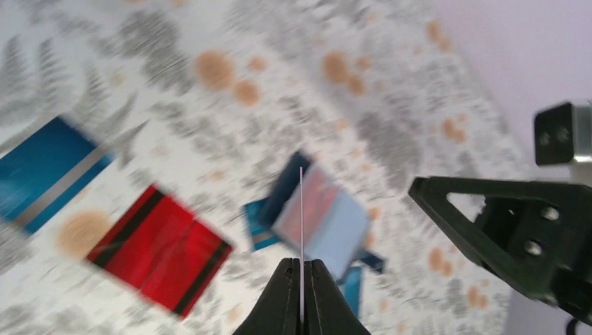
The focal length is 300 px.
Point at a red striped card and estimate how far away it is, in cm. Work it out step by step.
Pixel: (159, 250)
Edge pixels: (118, 221), (208, 283)
Span in pixels = sqrt((208 - 118)**2 + (283 - 221)**2) = 109 px
Physical span ~ 10.5 cm
Distance from the camera = focal length * physical span / span in pixels = 300 * 10.5 / 109 = 28.9 cm
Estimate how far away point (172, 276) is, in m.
0.286
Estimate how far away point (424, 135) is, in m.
0.516
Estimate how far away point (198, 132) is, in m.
0.308
